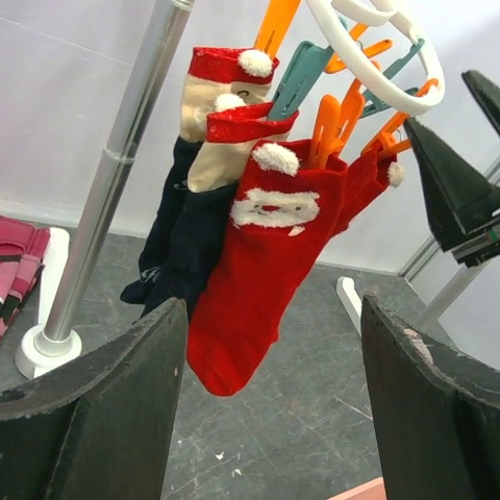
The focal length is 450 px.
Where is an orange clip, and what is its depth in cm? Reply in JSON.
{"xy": [273, 26], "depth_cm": 27.7}
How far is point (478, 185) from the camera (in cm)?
29.7
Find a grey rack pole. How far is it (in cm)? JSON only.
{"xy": [153, 47], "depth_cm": 29.0}
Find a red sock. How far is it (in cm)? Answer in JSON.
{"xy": [289, 198], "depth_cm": 29.0}
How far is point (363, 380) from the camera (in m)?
0.693
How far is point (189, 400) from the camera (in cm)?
51.5
